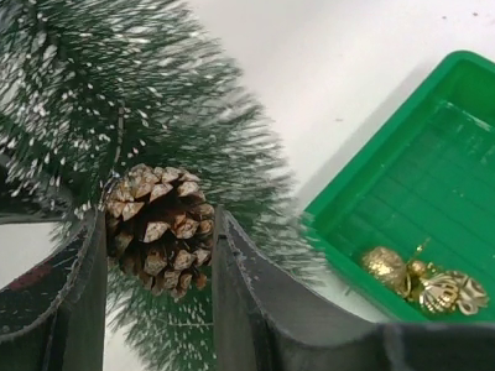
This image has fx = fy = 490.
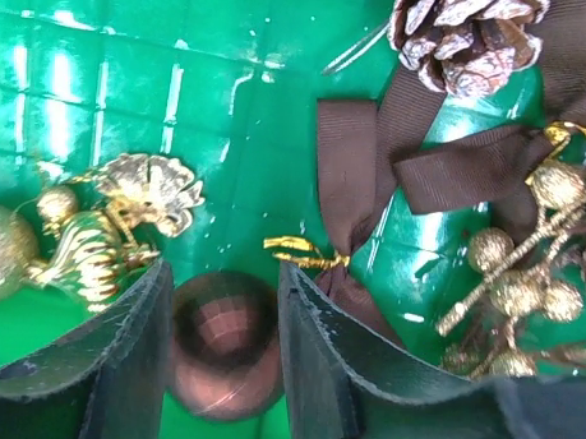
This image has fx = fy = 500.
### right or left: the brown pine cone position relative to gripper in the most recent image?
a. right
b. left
a

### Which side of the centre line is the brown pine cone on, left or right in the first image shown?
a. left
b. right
a

